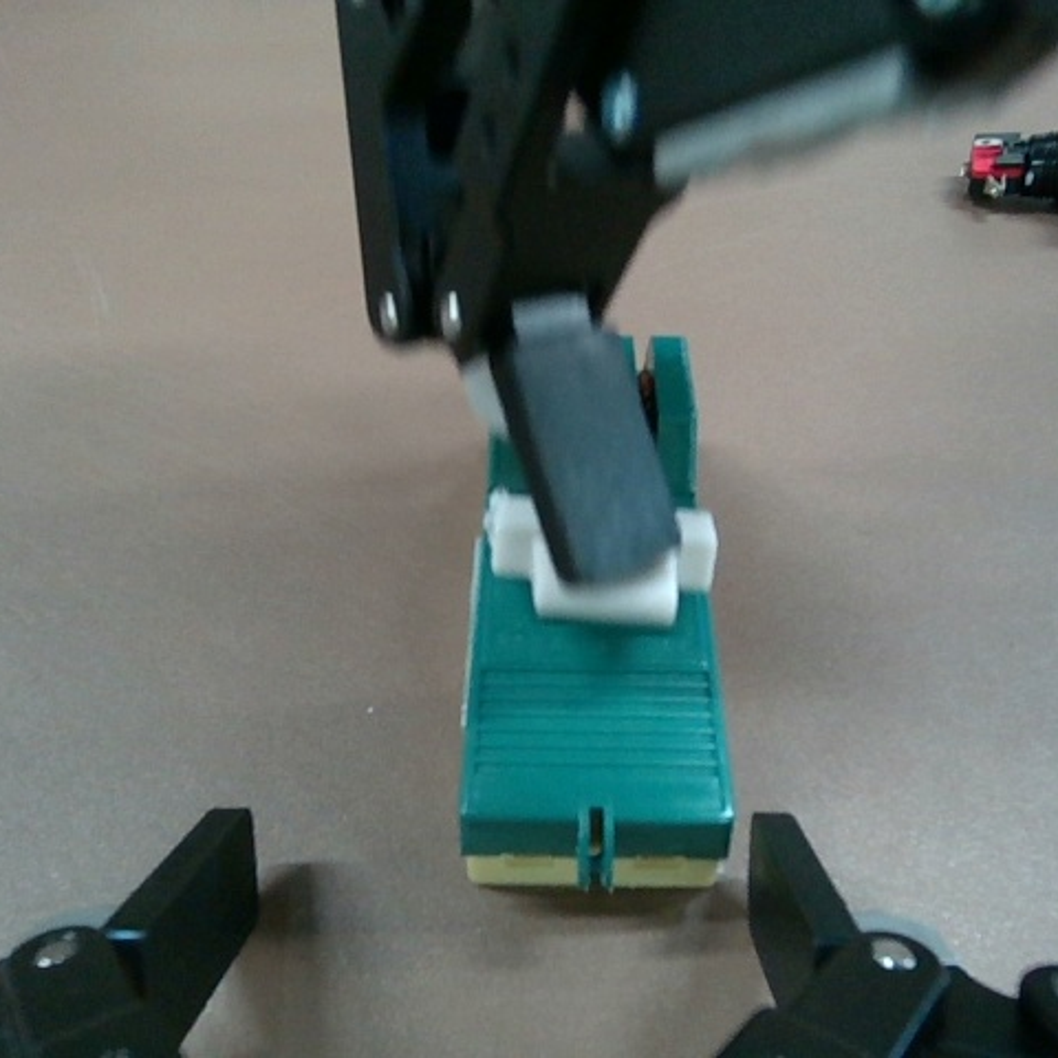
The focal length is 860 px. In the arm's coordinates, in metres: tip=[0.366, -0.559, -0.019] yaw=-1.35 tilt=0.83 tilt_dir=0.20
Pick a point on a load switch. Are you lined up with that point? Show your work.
Load switch: at (596, 717)
Going straight down, the gripper lands at: (502, 861)
Error right in the picture ~ 0.017 m
Error up in the picture ~ 0.007 m
Picture right, in the arm's axes = (cos(yaw), sin(yaw)) = (cos(-1.35), sin(-1.35)) = (0.219, -0.976)
Picture up, in the arm's axes = (-sin(yaw), cos(yaw)) = (0.976, 0.219)
Move = error right * picture right + error up * picture up = 0.017 * (0.219, -0.976) + 0.007 * (0.976, 0.219) = (0.011, -0.015) m
Target = tip + move = (0.366, -0.559) + (0.011, -0.015) = (0.377, -0.574) m
Distance to move = sqrt(0.011**2 + (-0.015)**2) = 0.019 m
Lined up (within 0.02 m)? 0.019 < 0.02, so yes
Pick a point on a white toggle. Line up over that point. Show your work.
White toggle: at (607, 600)
Going straight down, the gripper lands at: (502, 861)
Error right in the picture ~ 0.019 m
Error up in the picture ~ 0.024 m
Picture right, in the arm's axes = (cos(yaw), sin(yaw)) = (cos(-1.35), sin(-1.35)) = (0.219, -0.976)
Picture up, in the arm's axes = (-sin(yaw), cos(yaw)) = (0.976, 0.219)
Move = error right * picture right + error up * picture up = 0.019 * (0.219, -0.976) + 0.024 * (0.976, 0.219) = (0.028, -0.013) m
Target = tip + move = (0.366, -0.559) + (0.028, -0.013) = (0.394, -0.572) m
Distance to move = sqrt(0.028**2 + (-0.013)**2) = 0.031 m
Lined up before moving (within 0.02 m)? 0.031 >= 0.02, so no
